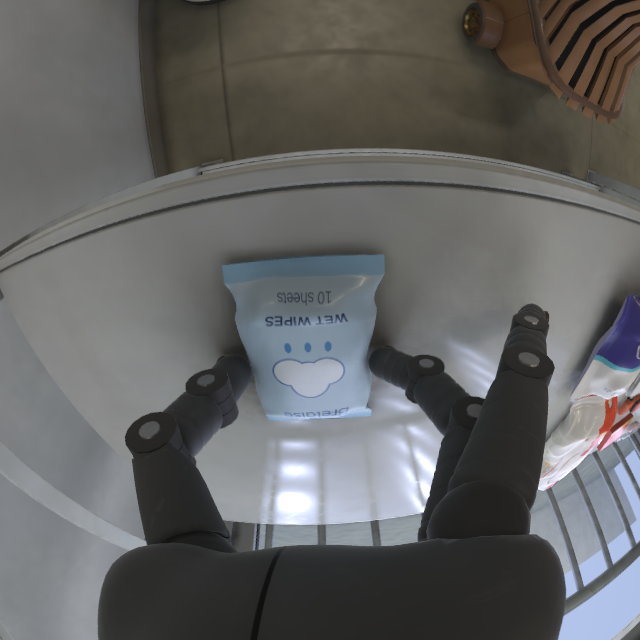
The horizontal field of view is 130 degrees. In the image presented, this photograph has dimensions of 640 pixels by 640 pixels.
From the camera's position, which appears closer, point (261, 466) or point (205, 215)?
point (205, 215)

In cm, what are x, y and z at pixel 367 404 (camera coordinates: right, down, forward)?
(2.9, 5.1, 16.3)

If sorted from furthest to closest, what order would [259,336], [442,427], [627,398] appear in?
[627,398], [259,336], [442,427]

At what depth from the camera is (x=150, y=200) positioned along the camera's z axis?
0.093 metres

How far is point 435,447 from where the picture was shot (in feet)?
0.669

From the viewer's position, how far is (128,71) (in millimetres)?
355

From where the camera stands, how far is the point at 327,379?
0.129 metres

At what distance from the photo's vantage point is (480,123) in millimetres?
557

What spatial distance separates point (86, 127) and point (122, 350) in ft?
1.670

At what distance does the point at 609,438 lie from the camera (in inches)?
10.55

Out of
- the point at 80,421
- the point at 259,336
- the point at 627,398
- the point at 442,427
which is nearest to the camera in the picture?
the point at 442,427

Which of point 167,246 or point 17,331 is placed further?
point 17,331

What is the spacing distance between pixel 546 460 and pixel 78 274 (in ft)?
1.487

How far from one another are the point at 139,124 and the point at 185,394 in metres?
0.718

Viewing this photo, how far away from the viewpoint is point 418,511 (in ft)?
1.068

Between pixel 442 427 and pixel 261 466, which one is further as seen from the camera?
pixel 261 466

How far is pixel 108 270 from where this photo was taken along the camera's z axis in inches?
4.26

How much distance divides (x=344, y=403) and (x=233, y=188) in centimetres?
11.3

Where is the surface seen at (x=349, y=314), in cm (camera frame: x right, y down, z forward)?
(1.1, -0.2, 10.9)

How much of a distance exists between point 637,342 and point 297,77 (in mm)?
784

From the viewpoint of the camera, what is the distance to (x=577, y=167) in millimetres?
579

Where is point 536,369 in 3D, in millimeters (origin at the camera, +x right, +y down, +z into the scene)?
(59, 14, 60)

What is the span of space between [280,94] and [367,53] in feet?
0.813
